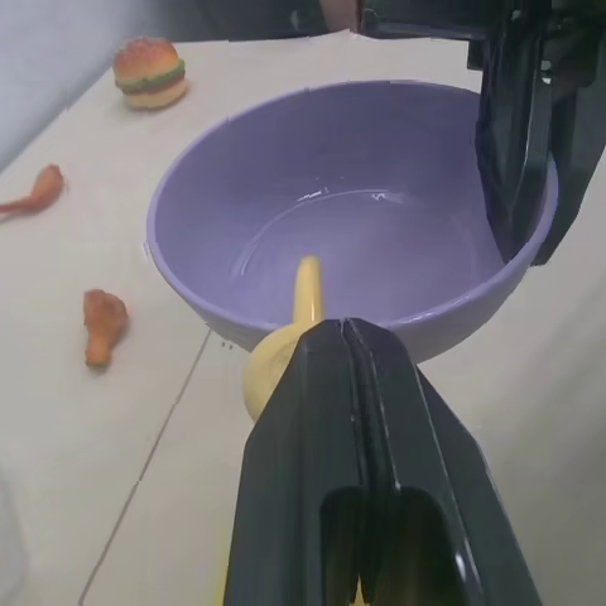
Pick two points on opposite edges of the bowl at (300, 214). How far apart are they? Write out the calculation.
Actual size: about 12.3 cm
Edges: (151, 205), (548, 229)
Size in the image = sqrt((548 - 151)^2 + (229 - 205)^2) = 398 px
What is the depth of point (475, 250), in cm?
17.2
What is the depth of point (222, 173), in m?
0.199
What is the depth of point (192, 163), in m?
0.189
